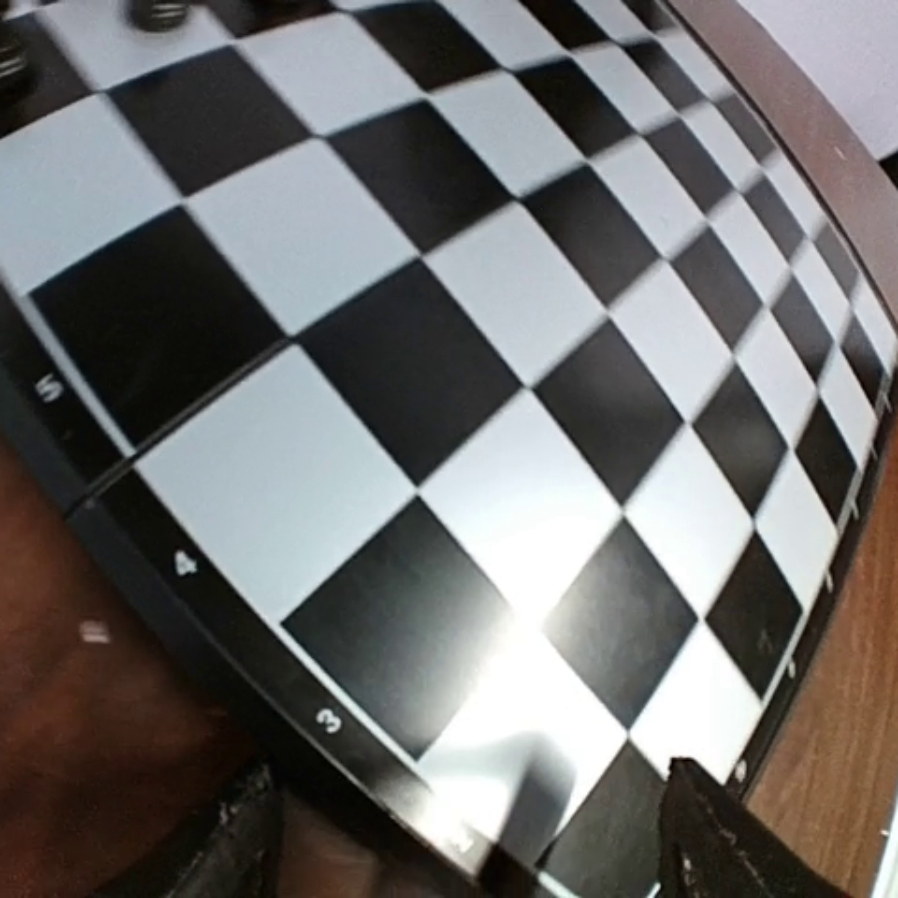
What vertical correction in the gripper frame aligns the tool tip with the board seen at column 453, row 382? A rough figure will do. 5 cm up
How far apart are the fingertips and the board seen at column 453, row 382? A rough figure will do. around 7 cm
